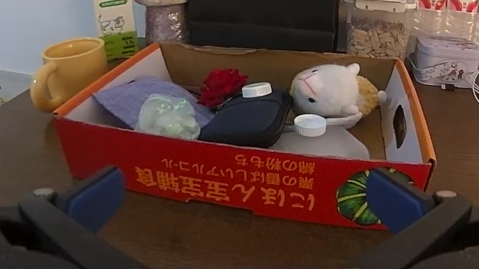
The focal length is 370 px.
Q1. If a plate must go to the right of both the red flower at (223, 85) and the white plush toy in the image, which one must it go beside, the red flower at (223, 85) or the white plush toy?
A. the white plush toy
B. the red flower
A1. A

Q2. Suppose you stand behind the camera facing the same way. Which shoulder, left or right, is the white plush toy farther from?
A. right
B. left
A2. B

